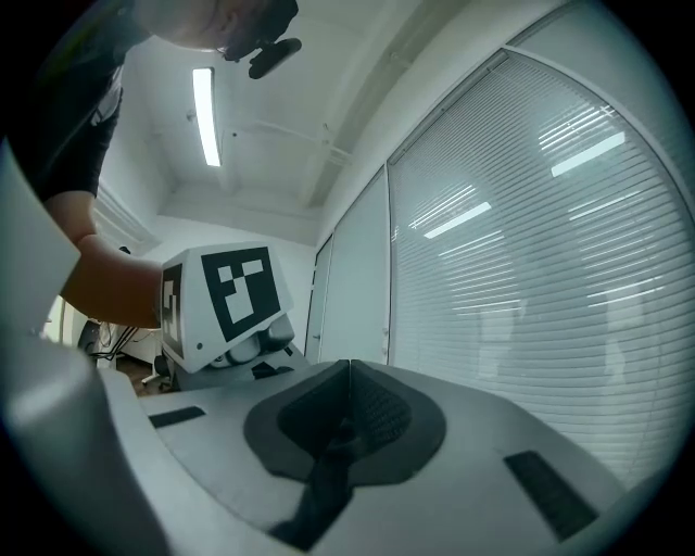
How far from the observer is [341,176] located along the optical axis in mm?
2329

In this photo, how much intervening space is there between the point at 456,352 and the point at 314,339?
1851 millimetres

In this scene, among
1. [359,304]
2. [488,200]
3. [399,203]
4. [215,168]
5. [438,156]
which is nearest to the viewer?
[488,200]

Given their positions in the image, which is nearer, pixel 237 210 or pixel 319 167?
pixel 319 167

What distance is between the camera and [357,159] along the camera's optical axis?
1.750m

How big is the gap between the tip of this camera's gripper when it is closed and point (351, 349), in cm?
105.1

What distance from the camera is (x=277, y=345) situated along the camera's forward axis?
12.3 centimetres

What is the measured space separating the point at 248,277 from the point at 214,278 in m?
0.024

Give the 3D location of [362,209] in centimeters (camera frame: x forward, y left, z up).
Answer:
(137.9, -11.5, 61.3)

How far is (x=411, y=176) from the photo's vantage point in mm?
834

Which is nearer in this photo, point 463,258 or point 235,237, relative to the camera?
point 463,258

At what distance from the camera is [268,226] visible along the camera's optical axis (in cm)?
269.6

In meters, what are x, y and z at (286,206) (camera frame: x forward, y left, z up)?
(2.927, 1.225, 1.393)

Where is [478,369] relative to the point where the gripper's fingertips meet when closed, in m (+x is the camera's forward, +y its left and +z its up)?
(0.274, -0.396, -0.223)

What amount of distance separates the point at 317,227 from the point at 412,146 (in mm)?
2478

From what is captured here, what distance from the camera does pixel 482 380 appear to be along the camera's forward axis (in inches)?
14.07

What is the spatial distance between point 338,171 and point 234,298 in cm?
298.6

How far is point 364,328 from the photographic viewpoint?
3.205 ft

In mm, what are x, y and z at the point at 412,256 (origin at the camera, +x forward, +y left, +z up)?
(742, -297, 102)

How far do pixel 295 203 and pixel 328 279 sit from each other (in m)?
2.089

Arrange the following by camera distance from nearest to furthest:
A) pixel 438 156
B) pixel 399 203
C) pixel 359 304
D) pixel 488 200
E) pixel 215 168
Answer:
1. pixel 488 200
2. pixel 438 156
3. pixel 399 203
4. pixel 359 304
5. pixel 215 168

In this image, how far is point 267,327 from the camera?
113 millimetres

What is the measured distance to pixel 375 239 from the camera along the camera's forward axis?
42.09 inches

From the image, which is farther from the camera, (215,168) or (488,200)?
(215,168)

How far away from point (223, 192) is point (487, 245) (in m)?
3.776

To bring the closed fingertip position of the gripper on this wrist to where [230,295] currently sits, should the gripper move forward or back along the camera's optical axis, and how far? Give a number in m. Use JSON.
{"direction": "back", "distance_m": 0.019}

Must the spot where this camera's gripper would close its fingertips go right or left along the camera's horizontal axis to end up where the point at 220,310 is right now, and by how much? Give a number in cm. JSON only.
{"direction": "left", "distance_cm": 6.7}
